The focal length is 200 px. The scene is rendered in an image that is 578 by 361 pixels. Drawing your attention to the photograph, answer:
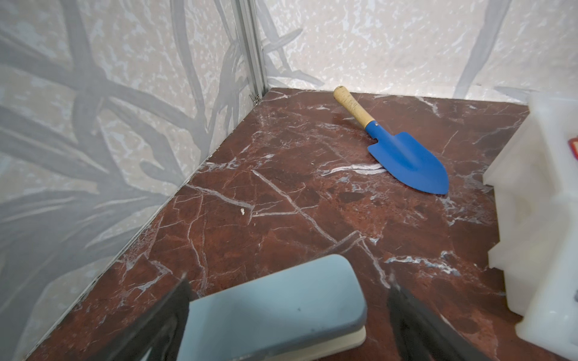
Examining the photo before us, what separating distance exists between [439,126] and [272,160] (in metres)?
0.24

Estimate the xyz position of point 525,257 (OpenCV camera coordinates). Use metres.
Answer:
(0.156, 0.048, 0.133)

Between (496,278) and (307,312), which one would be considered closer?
(307,312)

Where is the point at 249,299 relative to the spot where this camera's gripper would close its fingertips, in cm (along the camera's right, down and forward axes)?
(-2.1, 1.1, 1.8)

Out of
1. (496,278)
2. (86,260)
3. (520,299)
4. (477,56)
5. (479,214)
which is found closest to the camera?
(520,299)

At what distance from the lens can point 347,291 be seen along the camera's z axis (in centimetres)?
10.4

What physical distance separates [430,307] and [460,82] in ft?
1.21

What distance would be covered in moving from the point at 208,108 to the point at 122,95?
138 mm

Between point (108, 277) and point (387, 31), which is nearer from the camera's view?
point (108, 277)

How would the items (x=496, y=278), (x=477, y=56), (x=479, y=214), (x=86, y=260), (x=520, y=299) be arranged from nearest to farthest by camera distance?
(x=520, y=299) < (x=496, y=278) < (x=479, y=214) < (x=86, y=260) < (x=477, y=56)

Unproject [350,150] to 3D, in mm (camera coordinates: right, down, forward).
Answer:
(85, -37, 276)

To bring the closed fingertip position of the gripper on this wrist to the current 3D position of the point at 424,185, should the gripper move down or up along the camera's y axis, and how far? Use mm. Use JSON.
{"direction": "up", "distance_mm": 45}

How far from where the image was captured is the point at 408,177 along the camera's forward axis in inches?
9.03

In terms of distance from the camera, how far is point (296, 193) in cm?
23.7

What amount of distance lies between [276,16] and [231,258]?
0.41m

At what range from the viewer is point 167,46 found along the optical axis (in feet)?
0.93

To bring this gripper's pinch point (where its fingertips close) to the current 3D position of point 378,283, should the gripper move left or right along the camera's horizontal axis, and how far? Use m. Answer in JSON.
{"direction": "right", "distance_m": 0.075}

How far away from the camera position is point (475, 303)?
0.484 ft

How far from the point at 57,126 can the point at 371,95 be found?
42.4 centimetres

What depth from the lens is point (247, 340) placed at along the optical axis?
0.331 ft

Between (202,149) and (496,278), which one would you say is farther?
(202,149)

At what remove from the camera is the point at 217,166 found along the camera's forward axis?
0.29m

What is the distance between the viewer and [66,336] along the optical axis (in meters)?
0.17

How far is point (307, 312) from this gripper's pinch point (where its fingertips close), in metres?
0.02

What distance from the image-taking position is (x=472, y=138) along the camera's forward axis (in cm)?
26.3

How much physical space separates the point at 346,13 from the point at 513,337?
42.0 cm

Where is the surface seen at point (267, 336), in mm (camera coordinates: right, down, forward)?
(-10, 72, 100)
